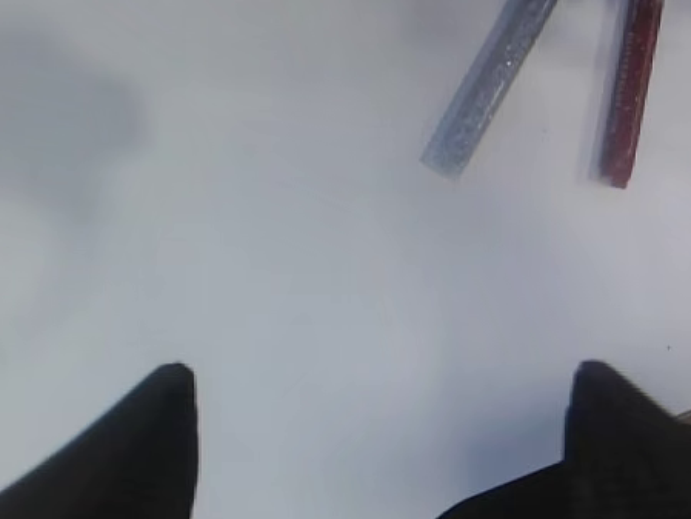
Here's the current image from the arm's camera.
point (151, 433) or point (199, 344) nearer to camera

point (151, 433)

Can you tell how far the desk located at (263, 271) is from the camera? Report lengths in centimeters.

31.9

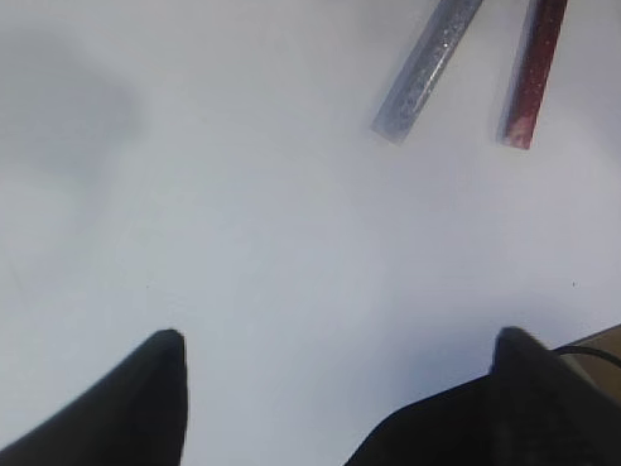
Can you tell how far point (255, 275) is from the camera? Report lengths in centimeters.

31.7

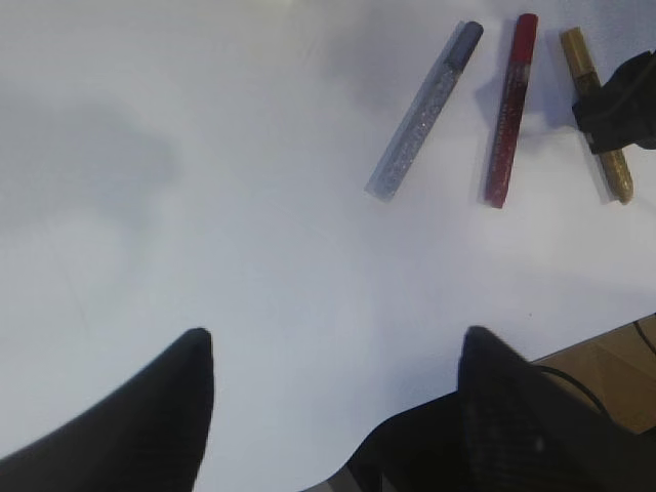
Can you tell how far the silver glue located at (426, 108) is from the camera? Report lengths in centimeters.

32.9

